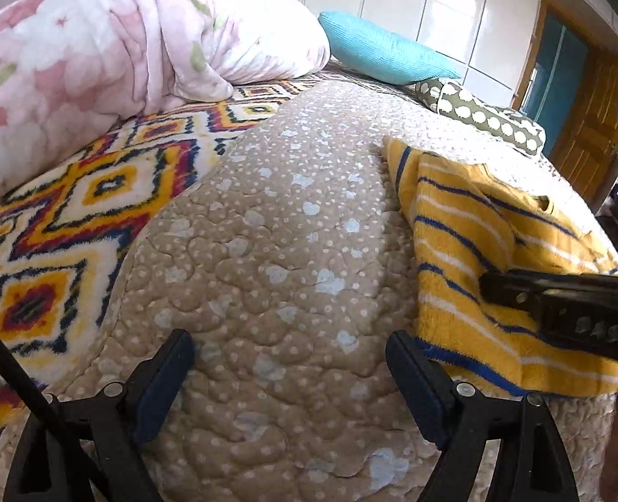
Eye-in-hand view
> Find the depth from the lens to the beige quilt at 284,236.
16.2 centimeters
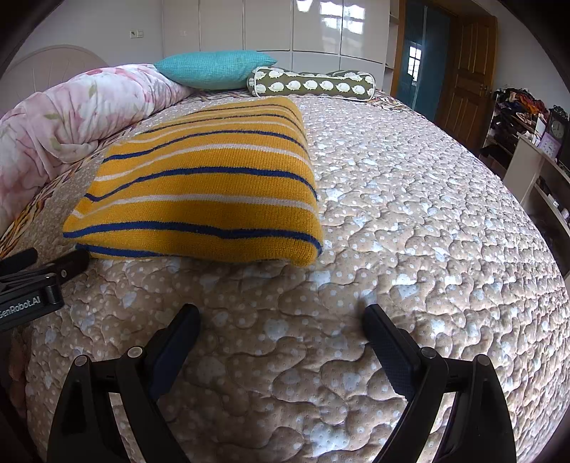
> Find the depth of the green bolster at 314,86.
54.1 centimeters
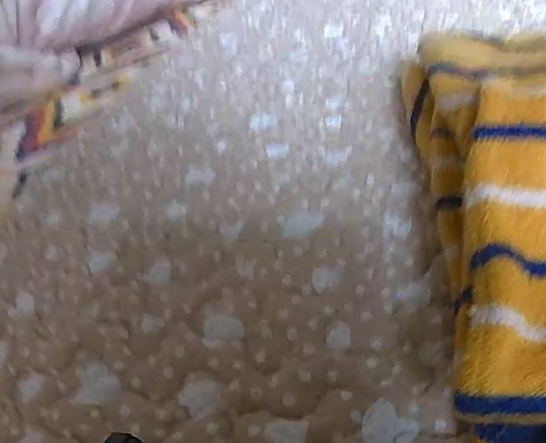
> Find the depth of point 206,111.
29.6 centimeters
